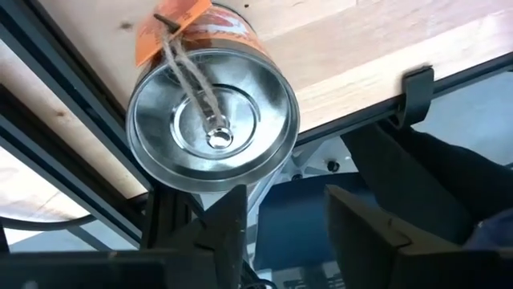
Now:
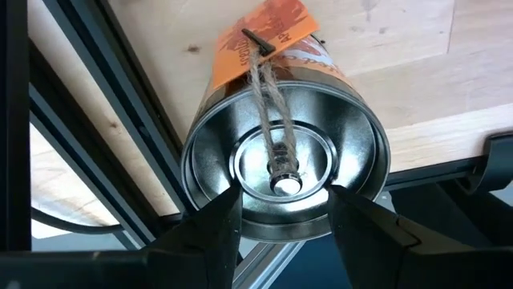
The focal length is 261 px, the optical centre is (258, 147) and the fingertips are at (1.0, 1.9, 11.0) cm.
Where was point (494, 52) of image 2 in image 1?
[394, 0]
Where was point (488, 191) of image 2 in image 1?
[410, 125]
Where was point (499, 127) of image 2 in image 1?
[411, 66]
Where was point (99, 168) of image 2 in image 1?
[57, 160]
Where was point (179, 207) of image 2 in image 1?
[145, 185]
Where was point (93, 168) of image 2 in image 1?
[51, 162]
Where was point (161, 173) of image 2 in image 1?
[120, 155]
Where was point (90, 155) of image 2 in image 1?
[44, 148]
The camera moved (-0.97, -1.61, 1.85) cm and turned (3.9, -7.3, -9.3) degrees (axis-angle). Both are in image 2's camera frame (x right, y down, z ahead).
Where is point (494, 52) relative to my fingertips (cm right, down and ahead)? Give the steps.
Same point in image 1: (394, 0)
Lens distortion: small
With the camera's turn undone = (394, 0) rotated by (-3.9, 7.3, 9.3) degrees = (456, 39)
Shift in x = 456 - 494 = -38 px
Pixels from centre = 456 - 258 = 198 px
Depth = (focal length * move right - pixels from centre * move ahead) / shift = (261 * (-0.97) - 198 * 1.85) / (-38) = (-253.17 - 366.3) / (-38) = -619.47 / (-38) = 16.3 cm
Right of the camera: about 15.0 cm
Down from the camera: about -6.0 cm
Offset = (right, down, depth) - fingertips = (15.0, -6.0, 16.3) - (1.0, 1.9, 11.0) = (14.0, -7.9, 5.3) cm
Between the fingers? no
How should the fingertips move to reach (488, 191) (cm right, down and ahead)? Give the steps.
Same point in image 1: (410, 125)
Lens distortion: small
With the camera's turn undone = (410, 125) rotated by (-3.9, 7.3, 9.3) degrees = (458, 171)
Shift in x = 458 - 488 = -30 px
Pixels from centre = 458 - 258 = 200 px
Depth = (focal length * move right - pixels from centre * move ahead) / shift = (261 * (-0.97) - 200 * 1.85) / (-30) = (-253.17 - 370) / (-30) = -623.17 / (-30) = 20.8 cm
Right of the camera: about 18.6 cm
Down from the camera: about 3.6 cm
Offset = (right, down, depth) - fingertips = (18.6, 3.6, 20.8) - (1.0, 1.9, 11.0) = (17.6, 1.7, 9.8) cm
Between the fingers? no
